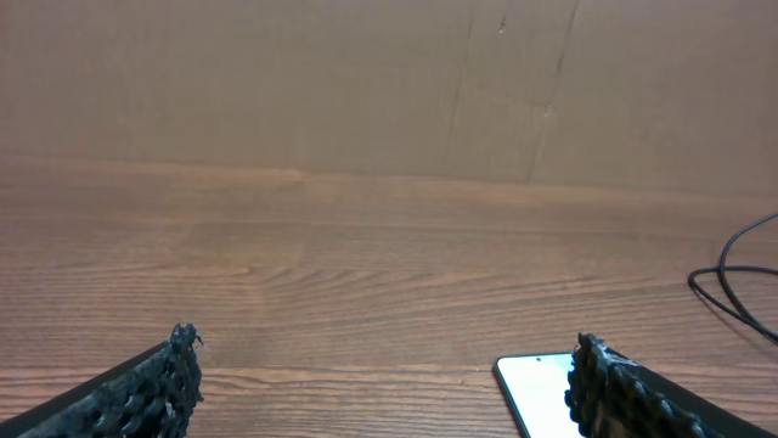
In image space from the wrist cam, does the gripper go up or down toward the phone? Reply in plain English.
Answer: Per the wrist feed, pointing the jaws at the phone needs a move down.
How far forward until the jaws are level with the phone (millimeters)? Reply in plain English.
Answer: Projected onto the approach axis, the distance from the fingertips to the phone comes to 145 mm.
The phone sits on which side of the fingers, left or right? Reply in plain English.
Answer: Relative to the gripper, the phone is on the right.
